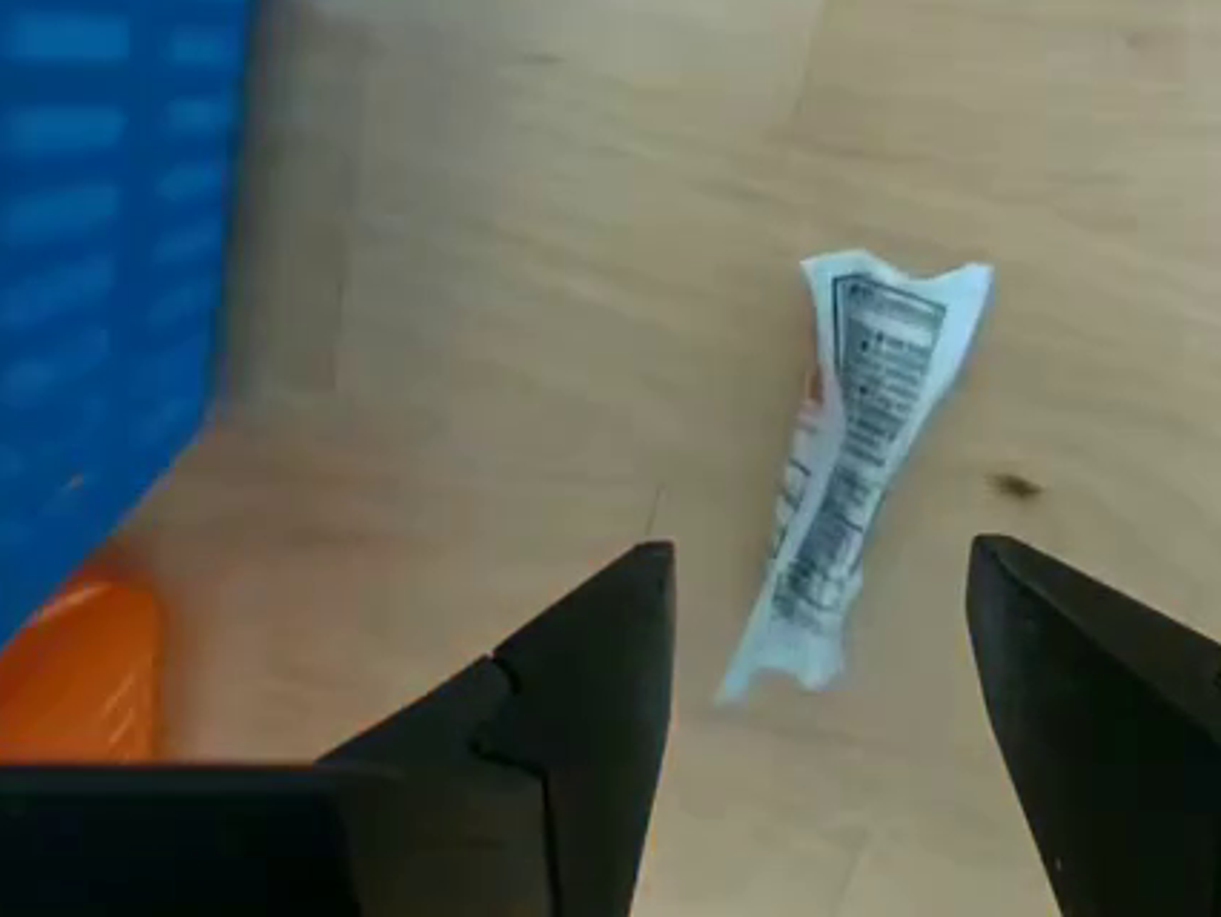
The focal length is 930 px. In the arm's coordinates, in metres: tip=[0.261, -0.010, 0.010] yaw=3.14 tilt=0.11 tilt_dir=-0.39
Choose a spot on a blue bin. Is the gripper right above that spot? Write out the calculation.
Blue bin: pixel (7, 267)
Where the gripper would land: (816, 528)
Offset right in the image ~ -0.064 m
Offset up in the image ~ 0.040 m
Image right, in the arm's axes = (cos(yaw), sin(yaw)) = (cos(3.14), sin(3.14)) = (-1.000, 0.002)
Image up, in the arm's axes = (-sin(yaw), cos(yaw)) = (-0.002, -1.000)
Move = offset right * image right + offset up * image up = -0.064 * (-1.000, 0.002) + 0.040 * (-0.002, -1.000) = (0.064, -0.040) m
New position = tip + move = (0.261, -0.010) + (0.064, -0.040) = (0.325, -0.050) m
Length of the move = sqrt(0.064**2 + (-0.040)**2) = 0.075 m
Lined up (within 0.02 m)? 0.075 >= 0.02, so no
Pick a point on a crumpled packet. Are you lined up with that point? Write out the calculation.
Crumpled packet: pixel (846, 468)
Where the gripper would land: (816, 528)
Offset right in the image ~ 0.004 m
Offset up in the image ~ 0.008 m
Image right, in the arm's axes = (cos(yaw), sin(yaw)) = (cos(3.14), sin(3.14)) = (-1.000, 0.002)
Image up, in the arm's axes = (-sin(yaw), cos(yaw)) = (-0.002, -1.000)
Move = offset right * image right + offset up * image up = 0.004 * (-1.000, 0.002) + 0.008 * (-0.002, -1.000) = (-0.004, -0.008) m
New position = tip + move = (0.261, -0.010) + (-0.004, -0.008) = (0.257, -0.018) m
Length of the move = sqrt((-0.004)**2 + (-0.008)**2) = 0.009 m
Lined up (within 0.02 m)? 0.009 < 0.02, so yes
